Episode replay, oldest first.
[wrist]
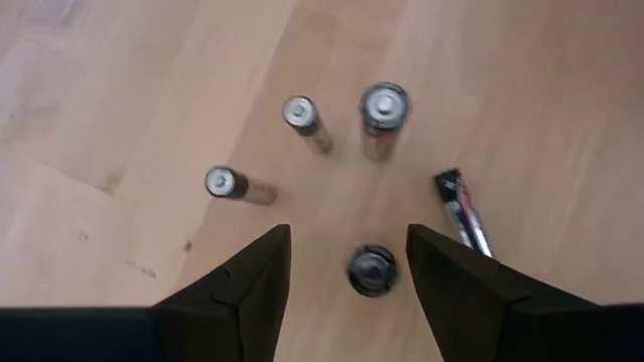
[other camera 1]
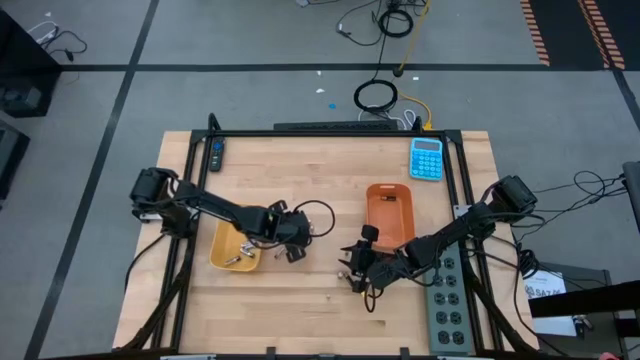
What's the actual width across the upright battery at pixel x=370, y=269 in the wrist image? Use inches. 0.5 inches
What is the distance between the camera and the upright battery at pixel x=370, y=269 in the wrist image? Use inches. 3.5 inches
